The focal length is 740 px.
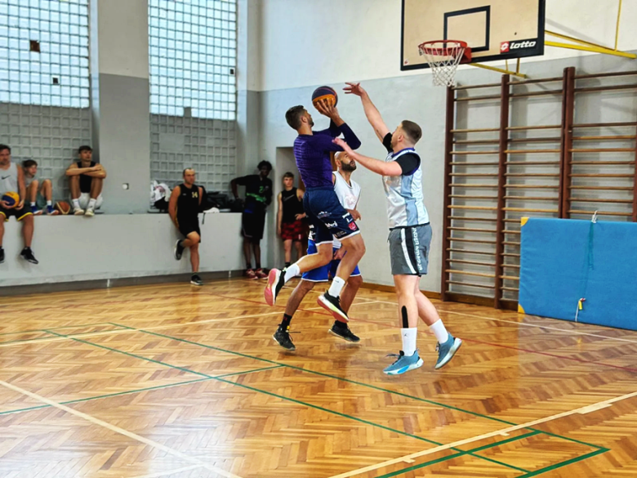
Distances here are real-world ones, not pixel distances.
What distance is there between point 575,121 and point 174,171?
661 centimetres

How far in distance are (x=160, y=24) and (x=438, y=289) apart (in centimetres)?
634

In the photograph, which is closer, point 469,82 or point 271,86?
point 469,82

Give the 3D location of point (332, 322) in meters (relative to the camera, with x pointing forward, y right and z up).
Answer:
(8.04, 0.16, -0.91)

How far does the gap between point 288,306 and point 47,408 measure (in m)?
2.44

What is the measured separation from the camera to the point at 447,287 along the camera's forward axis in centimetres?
1006

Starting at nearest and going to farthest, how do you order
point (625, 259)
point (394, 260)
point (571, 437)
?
point (571, 437)
point (394, 260)
point (625, 259)

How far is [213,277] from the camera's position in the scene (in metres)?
12.2

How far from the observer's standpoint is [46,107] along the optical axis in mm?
10805

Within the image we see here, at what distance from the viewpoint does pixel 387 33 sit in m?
10.9

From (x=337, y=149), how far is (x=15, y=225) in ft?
19.0

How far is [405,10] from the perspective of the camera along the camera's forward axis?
8.91m

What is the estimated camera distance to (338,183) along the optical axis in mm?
6734

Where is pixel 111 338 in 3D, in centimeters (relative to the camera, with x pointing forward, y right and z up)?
(698, -197, -95)

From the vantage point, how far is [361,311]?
8.85 metres

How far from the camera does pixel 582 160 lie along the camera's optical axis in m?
8.70

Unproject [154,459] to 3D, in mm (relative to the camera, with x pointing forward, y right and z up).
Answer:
(3760, -838, -1128)

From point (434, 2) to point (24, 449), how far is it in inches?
267

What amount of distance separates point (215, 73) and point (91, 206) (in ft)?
12.0

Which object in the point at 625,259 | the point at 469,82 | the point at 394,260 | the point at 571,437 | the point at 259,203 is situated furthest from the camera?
the point at 259,203

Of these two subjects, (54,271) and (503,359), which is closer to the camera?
(503,359)

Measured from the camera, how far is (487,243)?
9703 mm
